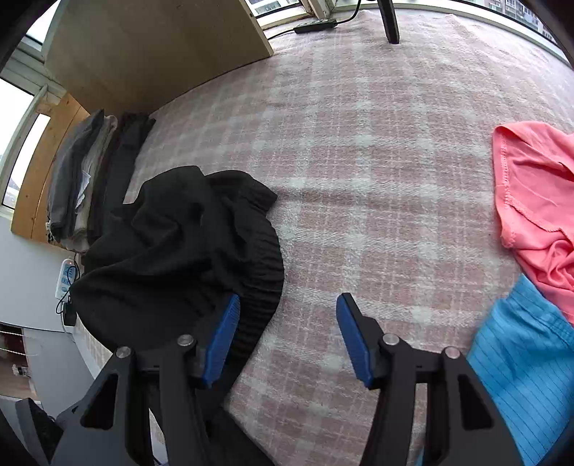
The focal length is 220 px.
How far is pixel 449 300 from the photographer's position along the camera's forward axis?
0.097m

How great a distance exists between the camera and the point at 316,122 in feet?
0.548

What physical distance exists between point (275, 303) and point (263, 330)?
0.87 inches

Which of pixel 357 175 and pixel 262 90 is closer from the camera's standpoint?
pixel 357 175

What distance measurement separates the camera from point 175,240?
0.507 ft

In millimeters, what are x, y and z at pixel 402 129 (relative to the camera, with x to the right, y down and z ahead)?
(84, -76, 134)

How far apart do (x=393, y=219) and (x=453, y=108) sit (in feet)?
0.371

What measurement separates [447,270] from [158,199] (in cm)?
21.3

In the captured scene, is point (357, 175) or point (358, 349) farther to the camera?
point (357, 175)

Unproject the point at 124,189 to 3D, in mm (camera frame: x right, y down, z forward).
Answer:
(-280, -76, 303)

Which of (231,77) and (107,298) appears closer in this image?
(107,298)

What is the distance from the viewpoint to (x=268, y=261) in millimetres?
142

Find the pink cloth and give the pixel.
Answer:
(532,193)

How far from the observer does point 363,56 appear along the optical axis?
0.543 ft

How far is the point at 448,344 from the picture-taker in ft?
0.295

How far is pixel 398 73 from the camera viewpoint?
0.145m

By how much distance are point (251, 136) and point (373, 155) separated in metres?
0.114

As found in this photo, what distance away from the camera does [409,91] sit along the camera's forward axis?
0.449 feet
